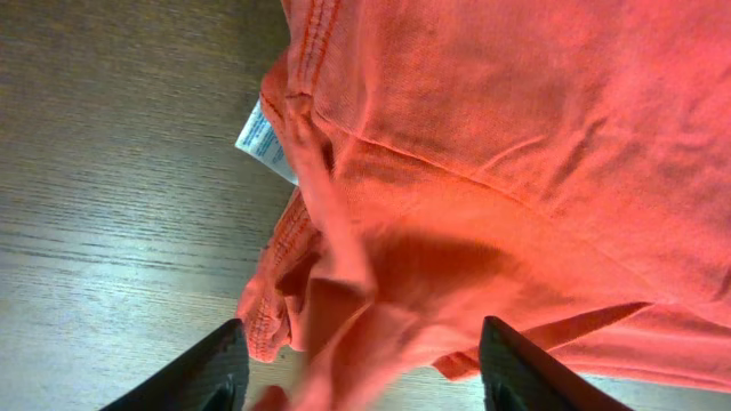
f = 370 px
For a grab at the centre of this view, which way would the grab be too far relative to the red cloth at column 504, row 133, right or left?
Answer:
left
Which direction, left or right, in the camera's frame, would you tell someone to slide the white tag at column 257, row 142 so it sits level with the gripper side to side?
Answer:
right
